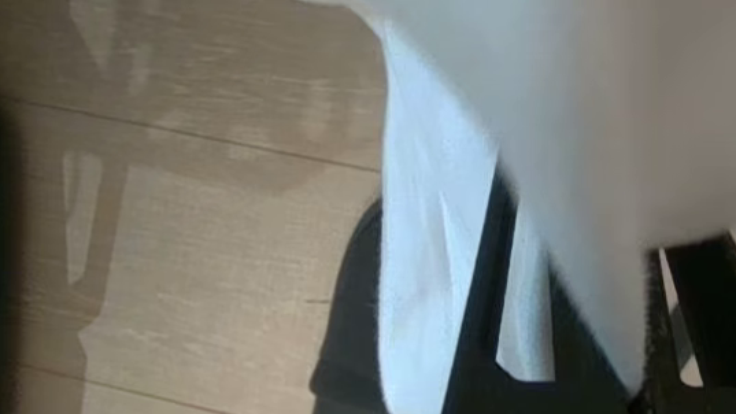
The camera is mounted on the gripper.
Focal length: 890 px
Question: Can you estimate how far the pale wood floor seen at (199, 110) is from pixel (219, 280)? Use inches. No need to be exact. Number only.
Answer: 5

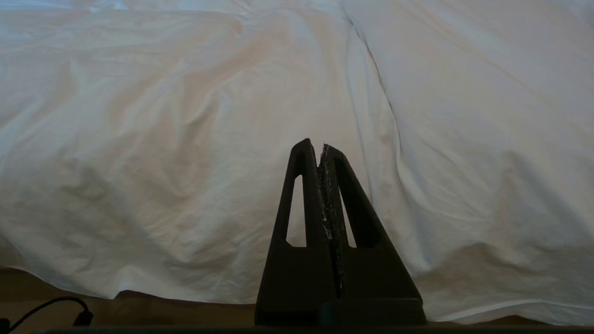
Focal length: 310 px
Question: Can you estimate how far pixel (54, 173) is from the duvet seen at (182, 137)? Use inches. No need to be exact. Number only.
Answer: 6

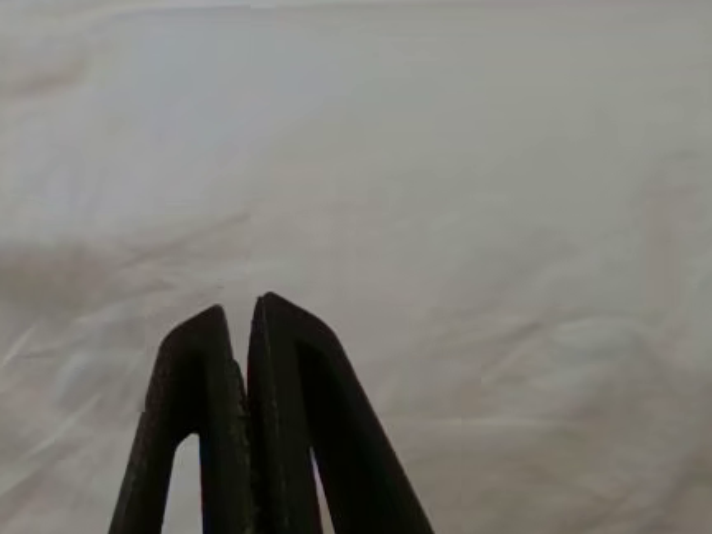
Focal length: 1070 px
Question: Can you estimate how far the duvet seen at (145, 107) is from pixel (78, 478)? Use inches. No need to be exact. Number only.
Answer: 5

